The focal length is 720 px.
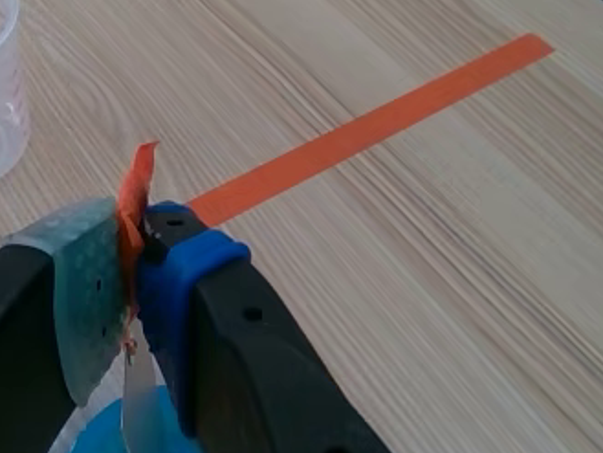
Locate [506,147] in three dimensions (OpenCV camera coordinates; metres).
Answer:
(0.108, -0.042, 0.399)

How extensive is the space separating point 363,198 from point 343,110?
61mm

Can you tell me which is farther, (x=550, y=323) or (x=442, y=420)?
(x=550, y=323)

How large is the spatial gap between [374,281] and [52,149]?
0.180 metres

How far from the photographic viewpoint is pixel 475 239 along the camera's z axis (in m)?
0.362

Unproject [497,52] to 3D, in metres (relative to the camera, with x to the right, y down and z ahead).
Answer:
(0.115, -0.104, 0.442)

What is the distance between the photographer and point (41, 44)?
1.350ft

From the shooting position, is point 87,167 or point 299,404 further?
point 87,167

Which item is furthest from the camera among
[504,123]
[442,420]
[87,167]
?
[504,123]

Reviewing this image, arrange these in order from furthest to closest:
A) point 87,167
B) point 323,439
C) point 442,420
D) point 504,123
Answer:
1. point 504,123
2. point 87,167
3. point 442,420
4. point 323,439

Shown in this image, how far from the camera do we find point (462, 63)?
434 millimetres

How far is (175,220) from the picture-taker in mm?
115

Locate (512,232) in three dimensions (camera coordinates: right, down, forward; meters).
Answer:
(0.102, 0.002, 0.368)

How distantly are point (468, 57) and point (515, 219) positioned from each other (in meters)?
0.116

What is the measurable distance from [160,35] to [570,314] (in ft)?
0.886

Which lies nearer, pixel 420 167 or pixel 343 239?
pixel 343 239

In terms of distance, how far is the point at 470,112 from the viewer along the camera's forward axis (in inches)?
16.20

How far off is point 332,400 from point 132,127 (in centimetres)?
33.0

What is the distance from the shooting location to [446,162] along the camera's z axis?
38.9cm

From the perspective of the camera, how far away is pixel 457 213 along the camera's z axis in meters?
0.370

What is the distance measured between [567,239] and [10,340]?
0.326m

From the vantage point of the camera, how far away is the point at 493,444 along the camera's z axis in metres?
0.305

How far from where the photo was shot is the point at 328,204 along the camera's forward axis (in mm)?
365
